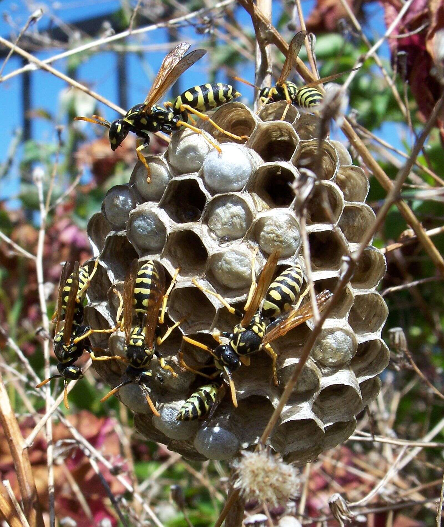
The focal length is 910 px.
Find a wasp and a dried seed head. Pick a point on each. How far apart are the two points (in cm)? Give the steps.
Wasp: pixel (169, 110), depth ≈ 11.0 cm
Dried seed head: pixel (265, 477), depth ≈ 8.6 cm
Offset across the image ≈ 4.0 cm
Depth offset = 11.0 - 8.6 = 2.4 cm
Total distance = √(offset across the image² + depth offset²) = √(4.0² + 2.4²) = 4.7 cm
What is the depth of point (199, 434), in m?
0.10
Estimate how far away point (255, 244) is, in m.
0.10
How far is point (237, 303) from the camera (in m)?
0.10
